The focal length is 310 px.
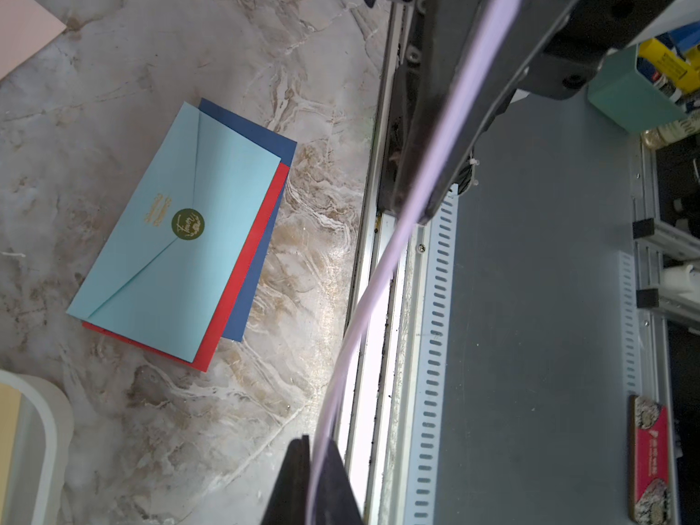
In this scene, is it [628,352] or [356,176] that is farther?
[628,352]

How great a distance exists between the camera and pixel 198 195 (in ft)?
0.974

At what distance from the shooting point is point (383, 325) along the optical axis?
0.363 m

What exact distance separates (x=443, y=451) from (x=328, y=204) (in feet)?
0.972

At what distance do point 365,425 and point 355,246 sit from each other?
184 millimetres

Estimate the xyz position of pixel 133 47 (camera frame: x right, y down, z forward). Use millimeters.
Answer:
(-221, -205, 301)

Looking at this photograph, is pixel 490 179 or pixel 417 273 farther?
pixel 490 179

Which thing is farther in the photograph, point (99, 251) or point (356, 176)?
point (356, 176)

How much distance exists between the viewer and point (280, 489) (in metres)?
0.068

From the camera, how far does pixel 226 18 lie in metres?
0.352

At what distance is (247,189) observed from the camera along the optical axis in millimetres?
319

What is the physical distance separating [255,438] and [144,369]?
11.8cm

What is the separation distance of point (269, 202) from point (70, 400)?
0.241 m

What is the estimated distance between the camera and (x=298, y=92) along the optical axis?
375mm

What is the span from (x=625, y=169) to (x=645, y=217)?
8.8 cm

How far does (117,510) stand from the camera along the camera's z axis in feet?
0.725

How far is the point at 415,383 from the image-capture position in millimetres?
362

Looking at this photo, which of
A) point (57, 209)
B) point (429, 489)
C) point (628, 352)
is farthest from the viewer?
point (628, 352)

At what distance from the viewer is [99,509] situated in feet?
0.709

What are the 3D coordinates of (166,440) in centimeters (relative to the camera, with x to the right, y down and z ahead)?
(-16.1, 14.6, 24.6)

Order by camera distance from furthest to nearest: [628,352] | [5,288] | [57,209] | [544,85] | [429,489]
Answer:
[628,352] > [429,489] > [57,209] > [5,288] > [544,85]

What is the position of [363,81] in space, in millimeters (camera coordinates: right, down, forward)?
(15, -220, 421)

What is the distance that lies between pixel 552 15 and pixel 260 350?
0.288 metres
